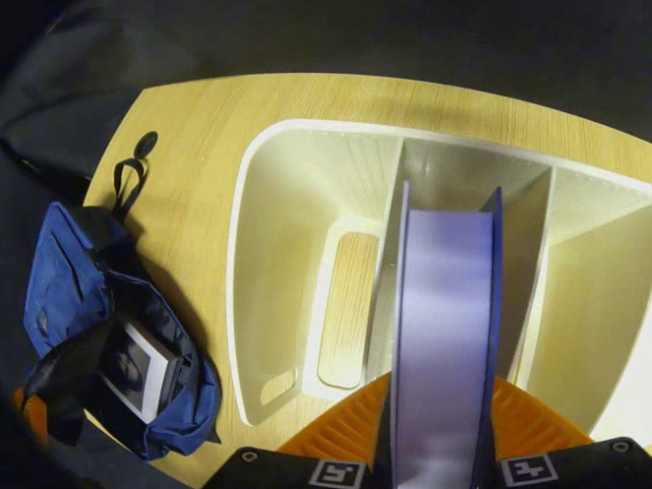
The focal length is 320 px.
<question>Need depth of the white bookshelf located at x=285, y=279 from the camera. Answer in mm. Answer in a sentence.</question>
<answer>The camera is 268 mm from the white bookshelf located at x=285, y=279.</answer>
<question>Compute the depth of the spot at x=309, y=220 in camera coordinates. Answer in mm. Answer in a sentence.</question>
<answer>The depth is 291 mm.</answer>
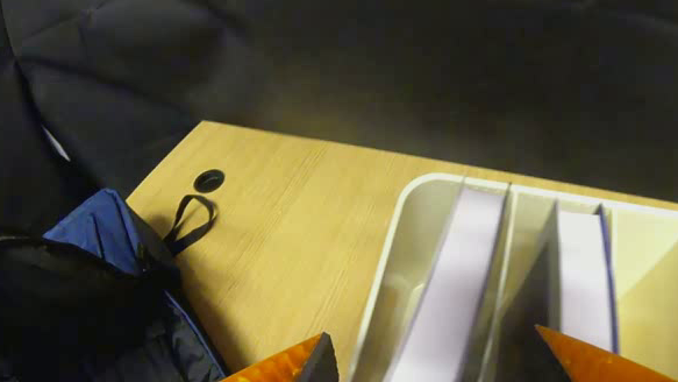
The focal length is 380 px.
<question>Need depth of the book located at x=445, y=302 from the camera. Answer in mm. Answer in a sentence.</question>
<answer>The camera is 190 mm from the book located at x=445, y=302.</answer>
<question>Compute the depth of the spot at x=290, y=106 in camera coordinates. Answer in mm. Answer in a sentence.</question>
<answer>The depth is 555 mm.</answer>
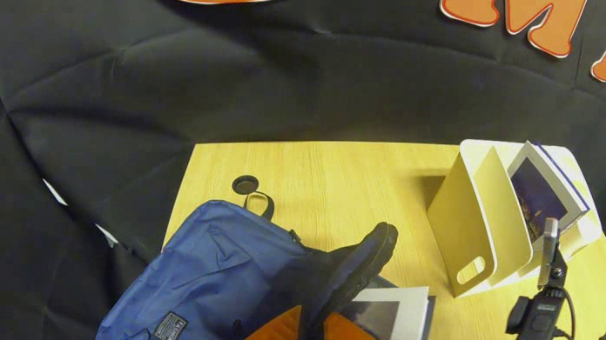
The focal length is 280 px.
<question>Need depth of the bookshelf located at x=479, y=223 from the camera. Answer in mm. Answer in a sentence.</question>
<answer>The camera is 360 mm from the bookshelf located at x=479, y=223.</answer>
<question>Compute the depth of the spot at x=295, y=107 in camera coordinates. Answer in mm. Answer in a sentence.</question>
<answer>The depth is 560 mm.</answer>
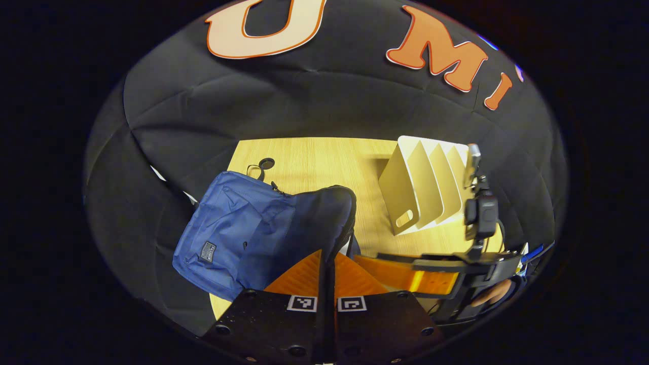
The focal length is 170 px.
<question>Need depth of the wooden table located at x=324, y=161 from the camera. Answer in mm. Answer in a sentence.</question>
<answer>The camera is 554 mm from the wooden table located at x=324, y=161.</answer>
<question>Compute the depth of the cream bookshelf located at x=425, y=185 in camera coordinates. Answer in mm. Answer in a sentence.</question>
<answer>The depth is 392 mm.</answer>
